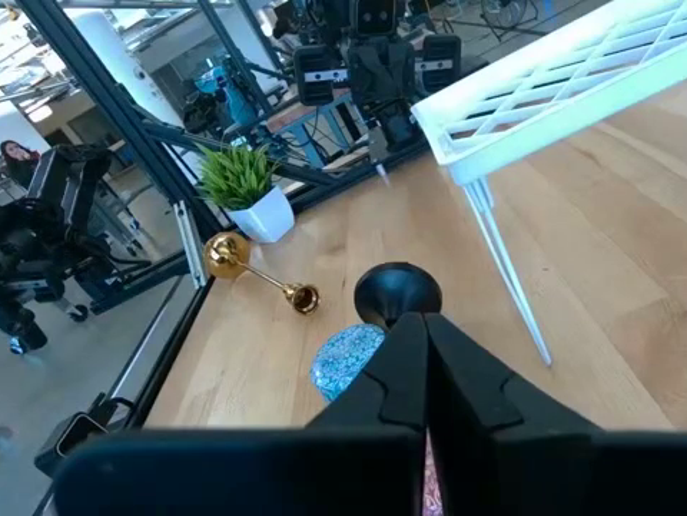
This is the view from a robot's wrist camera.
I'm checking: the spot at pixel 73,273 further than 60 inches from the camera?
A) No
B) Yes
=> A
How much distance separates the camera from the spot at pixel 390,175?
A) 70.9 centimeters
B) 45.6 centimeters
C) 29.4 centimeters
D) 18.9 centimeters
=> A
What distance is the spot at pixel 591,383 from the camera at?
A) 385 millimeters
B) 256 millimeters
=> B
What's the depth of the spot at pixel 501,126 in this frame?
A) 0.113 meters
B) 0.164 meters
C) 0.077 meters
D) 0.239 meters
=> D
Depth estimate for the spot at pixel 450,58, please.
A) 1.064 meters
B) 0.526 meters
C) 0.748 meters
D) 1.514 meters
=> B
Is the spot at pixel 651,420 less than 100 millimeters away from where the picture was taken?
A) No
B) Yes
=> A
